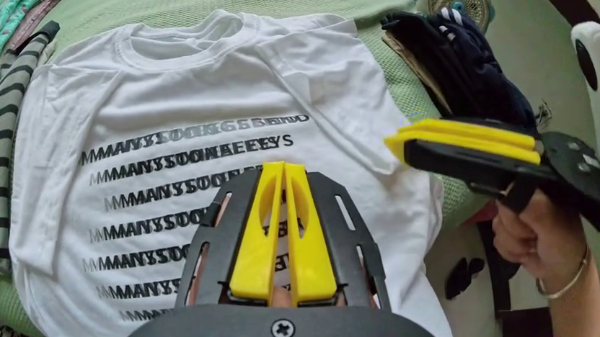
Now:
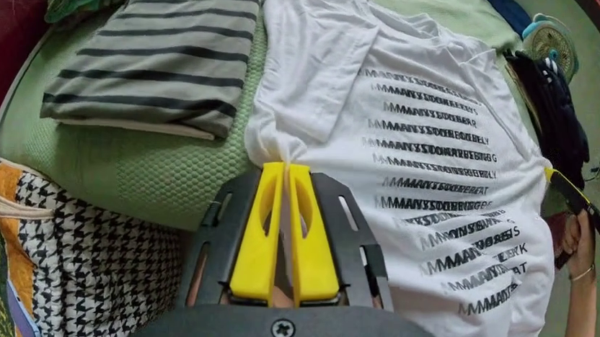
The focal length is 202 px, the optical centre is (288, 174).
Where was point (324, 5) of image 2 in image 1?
[71, 72]
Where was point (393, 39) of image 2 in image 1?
[141, 80]
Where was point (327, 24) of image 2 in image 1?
[61, 104]
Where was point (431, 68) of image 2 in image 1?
[201, 97]
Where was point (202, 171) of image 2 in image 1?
out of view
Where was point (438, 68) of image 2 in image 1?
[218, 90]
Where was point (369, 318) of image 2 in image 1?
on the gripper
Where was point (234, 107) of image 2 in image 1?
[3, 249]
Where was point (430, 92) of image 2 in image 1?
[181, 147]
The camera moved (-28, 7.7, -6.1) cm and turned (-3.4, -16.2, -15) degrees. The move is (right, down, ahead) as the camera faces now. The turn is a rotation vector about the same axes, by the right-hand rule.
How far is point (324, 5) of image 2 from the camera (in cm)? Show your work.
In image 1: (71, 72)
Lens distortion: too large to triangulate
Estimated depth ≈ 29.1 cm
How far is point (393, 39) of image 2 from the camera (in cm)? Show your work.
In image 1: (141, 80)
Lens distortion: too large to triangulate
Estimated depth ≈ 29.4 cm
